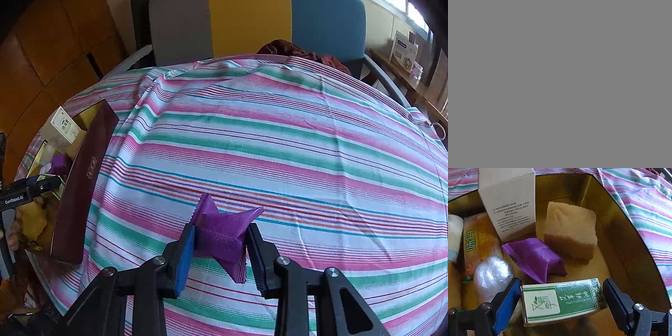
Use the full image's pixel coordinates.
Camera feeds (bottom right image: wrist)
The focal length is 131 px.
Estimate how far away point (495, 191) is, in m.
0.093
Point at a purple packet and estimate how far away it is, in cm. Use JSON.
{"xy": [535, 257], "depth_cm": 11.9}
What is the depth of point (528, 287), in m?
0.095
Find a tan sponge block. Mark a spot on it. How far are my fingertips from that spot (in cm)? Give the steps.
Where the fingertips would meet: pixel (561, 278), depth ≈ 13.1 cm
Tan sponge block: pixel (570, 231), depth ≈ 14.5 cm
Ahead = object depth - fingertip depth = 14.5 - 13.1 = 1.4 cm
Right of the fingertips ≈ 1.0 cm
Down from the fingertips ≈ -4.9 cm
Straight-line distance = sqrt(ahead^2 + right^2 + down^2) = sqrt(1.4^2 + 1.0^2 + (-4.9)^2) = 5.2 cm
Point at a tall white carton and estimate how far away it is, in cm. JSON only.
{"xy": [508, 193], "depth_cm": 10.2}
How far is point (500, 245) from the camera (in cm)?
15.3
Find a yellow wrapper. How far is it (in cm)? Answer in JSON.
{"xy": [479, 242], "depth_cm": 14.1}
